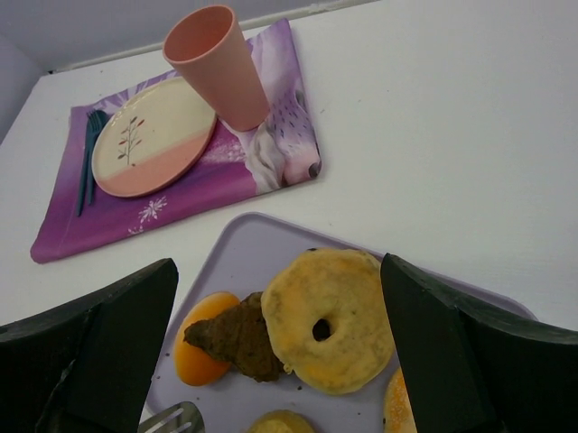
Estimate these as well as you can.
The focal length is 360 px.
fingertip-to-plate at (159, 133) distance (centimetres)	42.8
left or right from the gripper to the purple placemat at (241, 166)	left
forward reach from the jaw tips to the purple placemat at (241, 166) (centimetres)	23.6
